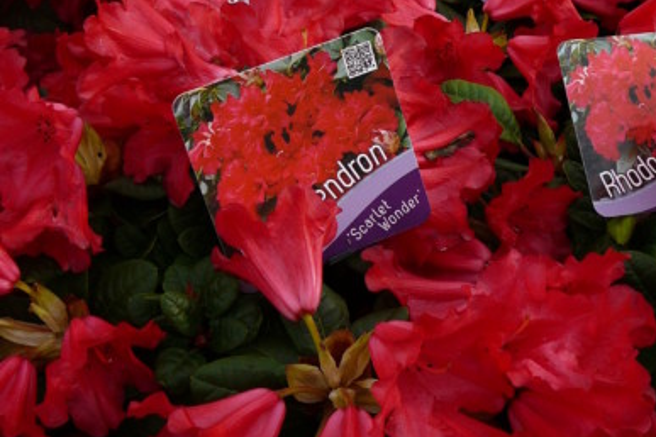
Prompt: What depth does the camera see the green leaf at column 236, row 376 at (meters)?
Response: Its depth is about 0.477 m.

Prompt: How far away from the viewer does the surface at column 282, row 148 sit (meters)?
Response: Close to 0.500 m.

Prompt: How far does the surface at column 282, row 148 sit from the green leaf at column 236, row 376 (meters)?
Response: My estimate is 0.082 m.

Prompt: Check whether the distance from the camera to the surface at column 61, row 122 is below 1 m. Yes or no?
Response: yes

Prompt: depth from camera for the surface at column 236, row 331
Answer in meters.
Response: Around 0.495 m.

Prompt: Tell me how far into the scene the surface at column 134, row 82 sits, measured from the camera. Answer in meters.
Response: Close to 0.528 m.

